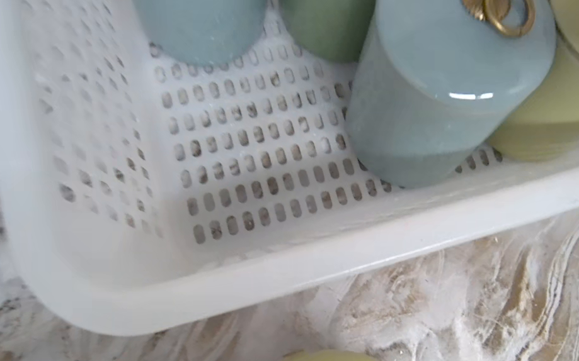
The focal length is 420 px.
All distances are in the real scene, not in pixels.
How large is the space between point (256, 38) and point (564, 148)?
18.9cm

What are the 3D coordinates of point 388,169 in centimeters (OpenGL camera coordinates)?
(5.5, 0.4, -23.8)

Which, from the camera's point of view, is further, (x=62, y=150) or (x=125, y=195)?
(x=125, y=195)

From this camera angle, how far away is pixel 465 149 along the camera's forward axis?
0.689 feet

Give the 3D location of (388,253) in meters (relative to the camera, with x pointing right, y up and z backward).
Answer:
(0.032, -0.022, -0.133)

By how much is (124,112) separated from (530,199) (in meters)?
0.189

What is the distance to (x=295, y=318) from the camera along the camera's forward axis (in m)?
0.225

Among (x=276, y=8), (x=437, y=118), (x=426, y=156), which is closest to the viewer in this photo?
(x=437, y=118)

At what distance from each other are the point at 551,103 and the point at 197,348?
21.5cm

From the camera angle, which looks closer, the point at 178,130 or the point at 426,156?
the point at 426,156

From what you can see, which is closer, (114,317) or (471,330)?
(114,317)

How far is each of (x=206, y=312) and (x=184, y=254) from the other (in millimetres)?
106

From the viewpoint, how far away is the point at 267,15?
0.282 metres

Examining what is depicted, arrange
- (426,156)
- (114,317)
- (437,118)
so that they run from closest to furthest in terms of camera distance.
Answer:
(114,317), (437,118), (426,156)

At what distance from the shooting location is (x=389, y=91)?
0.621 ft

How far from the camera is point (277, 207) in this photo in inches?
9.58

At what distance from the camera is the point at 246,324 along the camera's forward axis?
0.731ft

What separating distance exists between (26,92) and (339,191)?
154mm

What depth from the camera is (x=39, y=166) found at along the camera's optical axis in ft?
0.465

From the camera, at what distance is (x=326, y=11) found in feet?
0.797

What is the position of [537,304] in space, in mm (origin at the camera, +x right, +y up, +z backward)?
(148, -69, -239)

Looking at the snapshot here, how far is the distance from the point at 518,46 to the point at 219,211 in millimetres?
158

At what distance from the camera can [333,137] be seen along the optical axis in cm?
25.8
